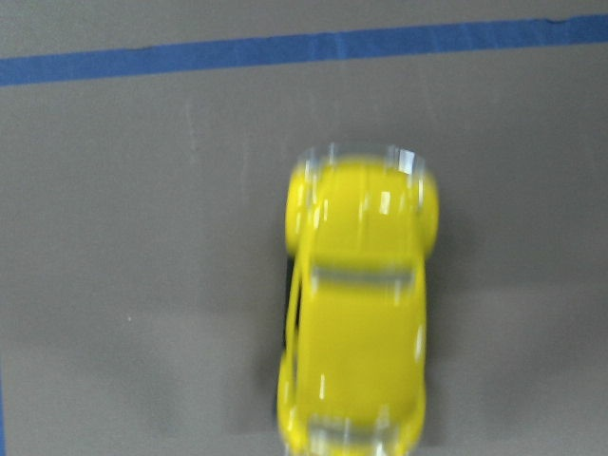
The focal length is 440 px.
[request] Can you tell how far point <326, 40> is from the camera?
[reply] 16.0cm.
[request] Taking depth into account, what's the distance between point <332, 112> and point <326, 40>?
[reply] 2.6cm.
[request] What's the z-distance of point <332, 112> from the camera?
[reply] 16.0cm.
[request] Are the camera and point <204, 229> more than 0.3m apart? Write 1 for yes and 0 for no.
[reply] 0
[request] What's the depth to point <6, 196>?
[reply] 16.2cm.
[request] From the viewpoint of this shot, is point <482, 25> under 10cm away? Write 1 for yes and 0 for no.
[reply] 0
